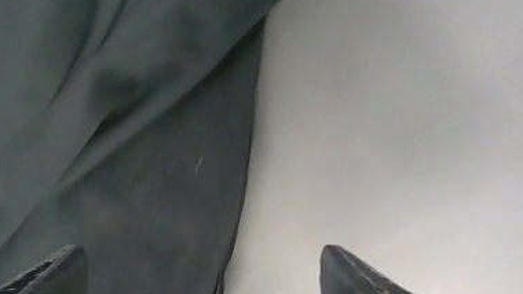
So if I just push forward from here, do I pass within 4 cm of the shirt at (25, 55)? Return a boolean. False
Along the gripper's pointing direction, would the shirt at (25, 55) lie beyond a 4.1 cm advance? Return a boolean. True
